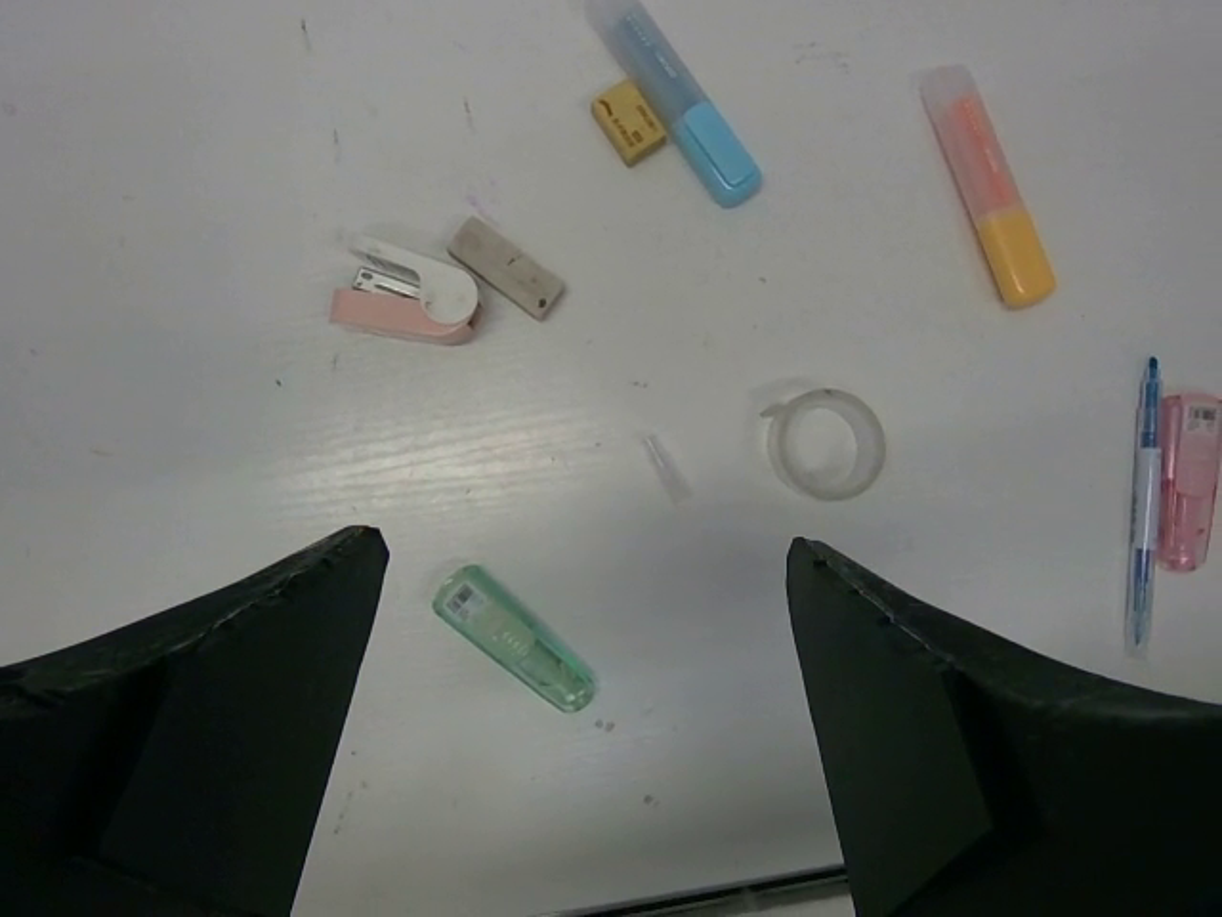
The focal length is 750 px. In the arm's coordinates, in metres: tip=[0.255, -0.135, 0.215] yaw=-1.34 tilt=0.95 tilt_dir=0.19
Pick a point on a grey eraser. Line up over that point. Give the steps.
Grey eraser: at (482, 249)
Spot straight below the gripper: (577, 530)
Error right in the image ~ -0.044 m
Error up in the image ~ 0.127 m
Image right, in the arm's axes = (cos(yaw), sin(yaw)) = (cos(-1.34), sin(-1.34)) = (0.229, -0.973)
Image up, in the arm's axes = (-sin(yaw), cos(yaw)) = (0.973, 0.229)
Move = error right * image right + error up * image up = -0.044 * (0.229, -0.973) + 0.127 * (0.973, 0.229) = (0.113, 0.072) m
New position = tip + move = (0.255, -0.135) + (0.113, 0.072) = (0.368, -0.063) m
Distance to move = sqrt(0.113**2 + 0.072**2) = 0.134 m
Lined up already (within 0.02 m)? 0.134 >= 0.02, so no
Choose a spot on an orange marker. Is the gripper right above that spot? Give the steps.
Orange marker: at (951, 100)
Spot straight below the gripper: (577, 530)
Error right in the image ~ 0.176 m
Error up in the image ~ 0.204 m
Image right, in the arm's axes = (cos(yaw), sin(yaw)) = (cos(-1.34), sin(-1.34)) = (0.229, -0.973)
Image up, in the arm's axes = (-sin(yaw), cos(yaw)) = (0.973, 0.229)
Move = error right * image right + error up * image up = 0.176 * (0.229, -0.973) + 0.204 * (0.973, 0.229) = (0.239, -0.125) m
New position = tip + move = (0.255, -0.135) + (0.239, -0.125) = (0.494, -0.260) m
Distance to move = sqrt(0.239**2 + (-0.125)**2) = 0.270 m
Lined up (within 0.02 m)? 0.270 >= 0.02, so no
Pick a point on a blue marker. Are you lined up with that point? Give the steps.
Blue marker: at (715, 151)
Spot straight below the gripper: (577, 530)
Error right in the image ~ 0.062 m
Error up in the image ~ 0.173 m
Image right, in the arm's axes = (cos(yaw), sin(yaw)) = (cos(-1.34), sin(-1.34)) = (0.229, -0.973)
Image up, in the arm's axes = (-sin(yaw), cos(yaw)) = (0.973, 0.229)
Move = error right * image right + error up * image up = 0.062 * (0.229, -0.973) + 0.173 * (0.973, 0.229) = (0.183, -0.021) m
New position = tip + move = (0.255, -0.135) + (0.183, -0.021) = (0.438, -0.156) m
Distance to move = sqrt(0.183**2 + (-0.021)**2) = 0.184 m
Lined up (within 0.02 m)? 0.184 >= 0.02, so no
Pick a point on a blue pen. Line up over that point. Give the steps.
Blue pen: at (1148, 467)
Spot straight below the gripper: (577, 530)
Error right in the image ~ 0.273 m
Error up in the image ~ 0.030 m
Image right, in the arm's axes = (cos(yaw), sin(yaw)) = (cos(-1.34), sin(-1.34)) = (0.229, -0.973)
Image up, in the arm's axes = (-sin(yaw), cos(yaw)) = (0.973, 0.229)
Move = error right * image right + error up * image up = 0.273 * (0.229, -0.973) + 0.030 * (0.973, 0.229) = (0.092, -0.259) m
New position = tip + move = (0.255, -0.135) + (0.092, -0.259) = (0.347, -0.394) m
Distance to move = sqrt(0.092**2 + (-0.259)**2) = 0.275 m
Lined up already (within 0.02 m)? 0.275 >= 0.02, so no
